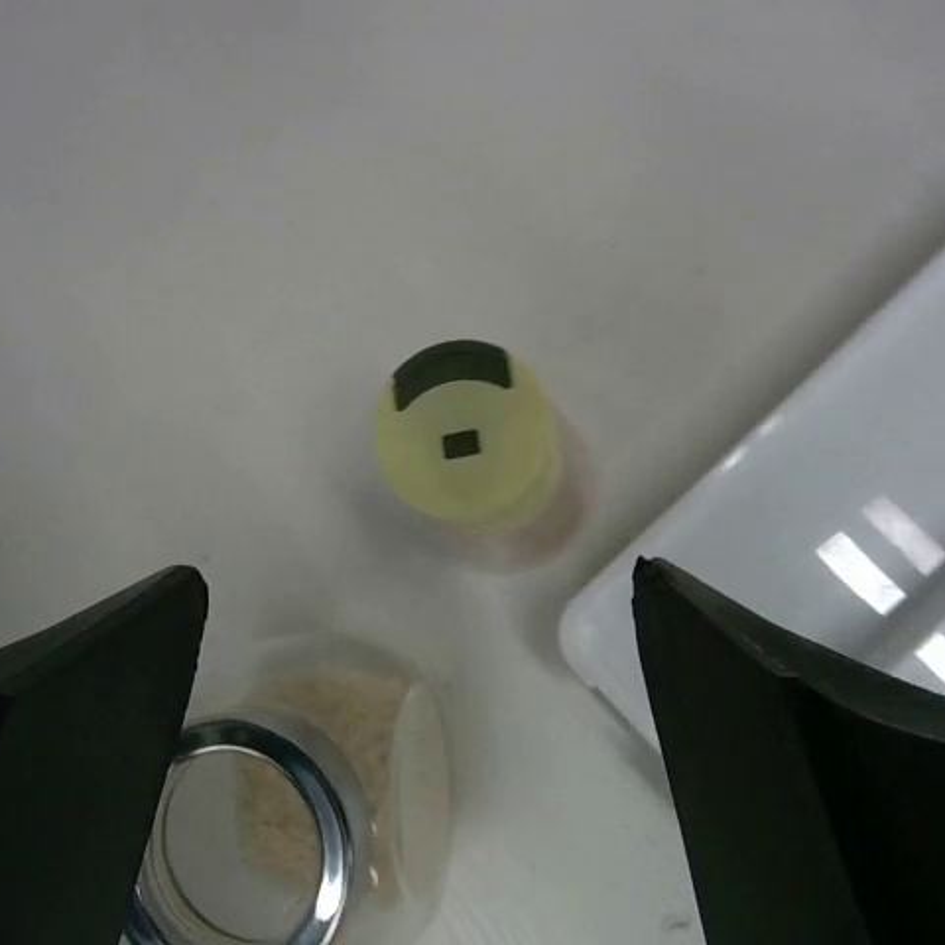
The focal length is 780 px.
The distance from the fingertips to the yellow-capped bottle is 5.2 cm.
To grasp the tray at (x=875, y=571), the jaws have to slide right.
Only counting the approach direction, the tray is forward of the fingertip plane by 6.2 cm.
